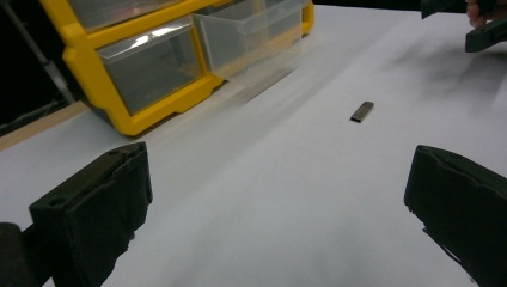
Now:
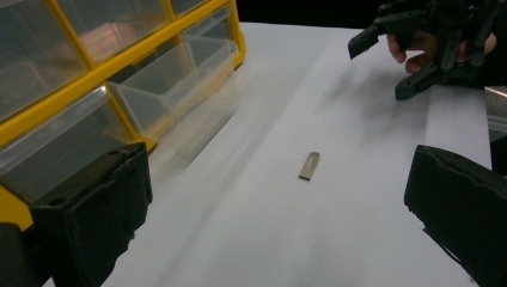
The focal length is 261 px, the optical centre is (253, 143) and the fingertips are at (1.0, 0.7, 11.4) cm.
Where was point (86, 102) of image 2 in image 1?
[170, 27]
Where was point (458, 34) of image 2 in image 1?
out of view
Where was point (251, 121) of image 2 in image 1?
[310, 76]
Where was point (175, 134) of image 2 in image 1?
[244, 76]
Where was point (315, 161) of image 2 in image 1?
[368, 109]
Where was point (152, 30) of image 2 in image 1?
out of view
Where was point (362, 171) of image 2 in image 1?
[416, 121]
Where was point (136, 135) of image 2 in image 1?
[207, 72]
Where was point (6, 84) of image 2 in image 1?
out of view
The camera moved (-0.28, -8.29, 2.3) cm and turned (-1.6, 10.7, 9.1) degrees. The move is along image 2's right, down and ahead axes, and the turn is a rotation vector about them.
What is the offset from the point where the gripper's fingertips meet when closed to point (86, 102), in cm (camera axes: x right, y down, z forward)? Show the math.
Match in image 1: (170, 27)
Lens distortion: small
With the camera's turn undone = (170, 27) rotated by (1.6, -10.7, -9.1) degrees = (90, 27)
Parallax in y = 27 - 102 = -75 px
Pixels from centre = 27 - 143 = -116 px
Depth = (focal length * move down - pixels from centre * move ahead) / parallax = (261 * (-8.29) - (-116) * 2.3) / (-75) = (-2163.69 - (-266.8)) / (-75) = -1896.89 / (-75) = 25.3 cm
Right of the camera: about -16.4 cm
Down from the camera: about -4.1 cm
Offset = (right, down, depth) - fingertips = (-16.4, -4.1, 25.3) - (1.0, 0.7, 11.4) = (-17.4, -4.8, 13.9) cm
If I closed now, would that point be between the fingertips? no
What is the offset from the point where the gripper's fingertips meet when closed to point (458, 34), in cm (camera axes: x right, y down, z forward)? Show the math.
Match in image 1: out of view, so can't triangulate
Depth by eye: about 25.4 cm
Right of the camera: about 20.2 cm
Down from the camera: about -10.8 cm
Offset = (right, down, depth) - fingertips = (20.2, -10.8, 25.4) - (1.0, 0.7, 11.4) = (19.2, -11.5, 14.0) cm
If I closed now, would that point be between the fingertips? no
